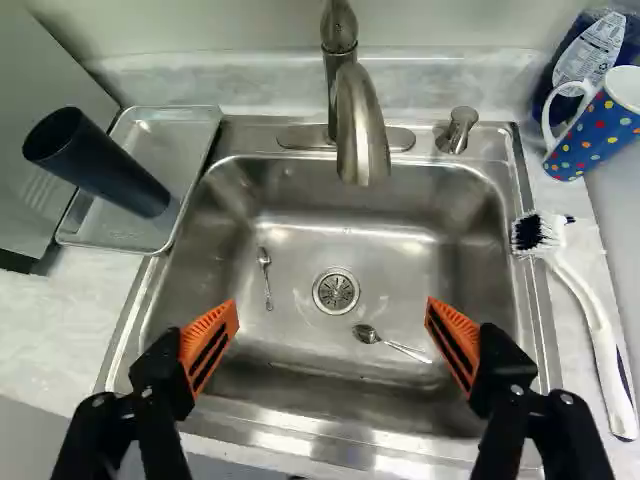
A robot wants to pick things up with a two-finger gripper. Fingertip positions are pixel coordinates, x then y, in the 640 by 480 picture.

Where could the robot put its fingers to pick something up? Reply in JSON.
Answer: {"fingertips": [[439, 124], [476, 136]]}

